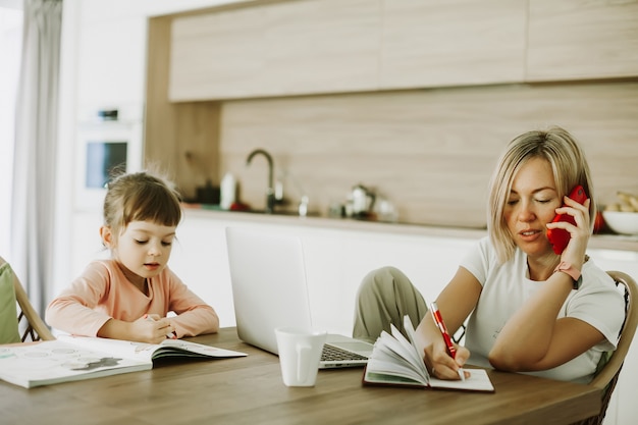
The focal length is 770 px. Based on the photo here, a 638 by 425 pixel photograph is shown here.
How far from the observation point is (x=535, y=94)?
3639 millimetres

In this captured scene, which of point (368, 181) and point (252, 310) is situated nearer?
point (252, 310)

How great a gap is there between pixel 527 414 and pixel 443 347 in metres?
0.29

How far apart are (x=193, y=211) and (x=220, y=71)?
33.5 inches

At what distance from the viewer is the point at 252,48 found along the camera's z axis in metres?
4.36

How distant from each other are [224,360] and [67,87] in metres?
3.95

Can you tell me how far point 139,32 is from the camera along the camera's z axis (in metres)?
4.70

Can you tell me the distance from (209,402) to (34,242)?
4112 mm

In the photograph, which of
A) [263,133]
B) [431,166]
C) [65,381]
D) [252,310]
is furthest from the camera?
[263,133]

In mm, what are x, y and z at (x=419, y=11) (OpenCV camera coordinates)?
(477, -953, 3639)

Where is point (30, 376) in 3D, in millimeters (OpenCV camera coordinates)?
(-471, 268, 1250)

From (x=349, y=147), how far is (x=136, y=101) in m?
1.37

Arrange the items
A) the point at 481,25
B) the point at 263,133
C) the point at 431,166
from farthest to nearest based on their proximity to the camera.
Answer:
the point at 263,133, the point at 431,166, the point at 481,25

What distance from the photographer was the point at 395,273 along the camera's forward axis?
209cm

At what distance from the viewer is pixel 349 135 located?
14.3 ft

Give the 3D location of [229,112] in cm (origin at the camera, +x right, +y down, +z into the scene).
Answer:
(-58, -65, 499)

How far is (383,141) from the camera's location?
166 inches

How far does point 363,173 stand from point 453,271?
45.9 inches

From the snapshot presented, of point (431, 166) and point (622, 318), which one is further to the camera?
point (431, 166)

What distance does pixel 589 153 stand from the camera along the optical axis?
3.46 meters

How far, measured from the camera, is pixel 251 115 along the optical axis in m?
4.86

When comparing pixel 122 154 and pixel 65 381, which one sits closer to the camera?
pixel 65 381

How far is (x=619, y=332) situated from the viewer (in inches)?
67.2
